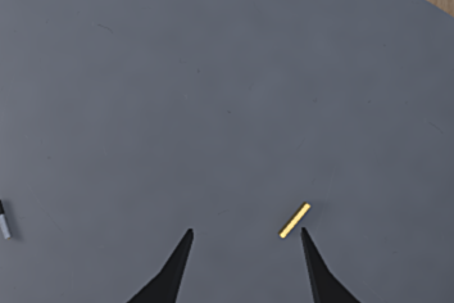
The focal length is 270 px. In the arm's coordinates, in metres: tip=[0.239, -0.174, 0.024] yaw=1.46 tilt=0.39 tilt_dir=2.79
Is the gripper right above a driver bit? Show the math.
Driver bit: pixel (294, 220)
Where the gripper would land: (243, 211)
Error right in the image ~ 0.044 m
Error up in the image ~ -0.007 m
Image right, in the arm's axes = (cos(yaw), sin(yaw)) = (cos(1.46), sin(1.46)) = (0.111, 0.994)
Image up, in the arm's axes = (-sin(yaw), cos(yaw)) = (-0.994, 0.111)
Move = error right * image right + error up * image up = 0.044 * (0.111, 0.994) + (-0.007) * (-0.994, 0.111) = (0.012, 0.043) m
New position = tip + move = (0.239, -0.174) + (0.012, 0.043) = (0.251, -0.131) m
Distance to move = sqrt(0.012**2 + 0.043**2) = 0.045 m
Lined up (within 0.02 m)? 0.045 >= 0.02, so no
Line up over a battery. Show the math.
Battery: pixel (3, 218)
Where the gripper would land: (243, 211)
Error right in the image ~ -0.274 m
Error up in the image ~ -0.018 m
Image right, in the arm's axes = (cos(yaw), sin(yaw)) = (cos(1.46), sin(1.46)) = (0.111, 0.994)
Image up, in the arm's axes = (-sin(yaw), cos(yaw)) = (-0.994, 0.111)
Move = error right * image right + error up * image up = -0.274 * (0.111, 0.994) + (-0.018) * (-0.994, 0.111) = (-0.013, -0.274) m
New position = tip + move = (0.239, -0.174) + (-0.013, -0.274) = (0.226, -0.448) m
Distance to move = sqrt((-0.013)**2 + (-0.274)**2) = 0.274 m
Lined up to begin with (within 0.02 m)? 0.274 >= 0.02, so no
